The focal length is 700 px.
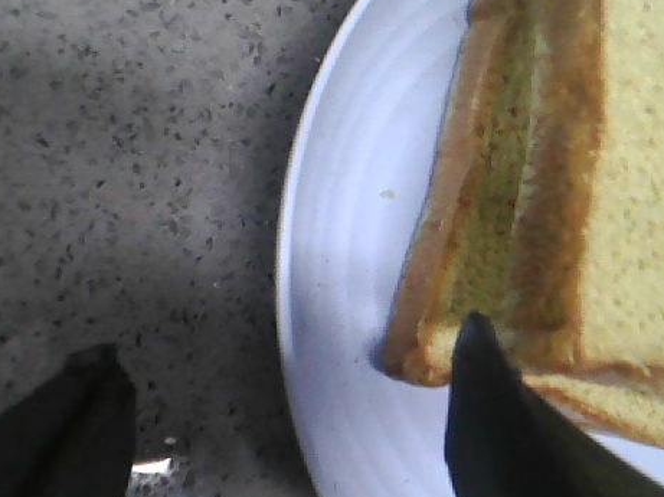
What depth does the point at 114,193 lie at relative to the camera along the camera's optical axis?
0.553ft

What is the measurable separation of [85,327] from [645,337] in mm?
123

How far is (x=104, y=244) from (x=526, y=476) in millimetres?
113

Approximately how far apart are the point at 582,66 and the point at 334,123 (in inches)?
2.28

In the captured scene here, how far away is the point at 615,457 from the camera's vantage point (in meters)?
0.085

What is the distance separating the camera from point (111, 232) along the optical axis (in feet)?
0.550

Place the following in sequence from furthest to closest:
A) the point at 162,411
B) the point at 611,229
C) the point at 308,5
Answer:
the point at 308,5, the point at 162,411, the point at 611,229

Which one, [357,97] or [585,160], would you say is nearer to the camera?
[585,160]

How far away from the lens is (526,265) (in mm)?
151

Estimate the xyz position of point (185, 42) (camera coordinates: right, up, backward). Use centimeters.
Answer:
(-3.7, 5.2, -17.9)

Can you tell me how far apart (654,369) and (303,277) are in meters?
0.078

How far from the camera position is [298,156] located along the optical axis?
155 mm

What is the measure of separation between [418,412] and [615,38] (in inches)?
4.26

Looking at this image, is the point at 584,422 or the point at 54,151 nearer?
the point at 54,151

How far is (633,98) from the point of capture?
16.2 cm

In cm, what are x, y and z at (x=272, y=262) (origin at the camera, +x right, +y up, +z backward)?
(-1.6, -0.4, -18.5)

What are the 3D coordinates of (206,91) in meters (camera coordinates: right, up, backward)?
(-0.032, 0.040, -0.180)

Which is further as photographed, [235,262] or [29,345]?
[235,262]

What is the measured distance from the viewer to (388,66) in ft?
0.629

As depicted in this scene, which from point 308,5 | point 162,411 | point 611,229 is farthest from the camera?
point 308,5

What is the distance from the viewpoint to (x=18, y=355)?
0.515ft

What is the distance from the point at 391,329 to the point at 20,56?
4.43 inches

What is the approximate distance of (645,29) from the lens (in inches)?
6.67
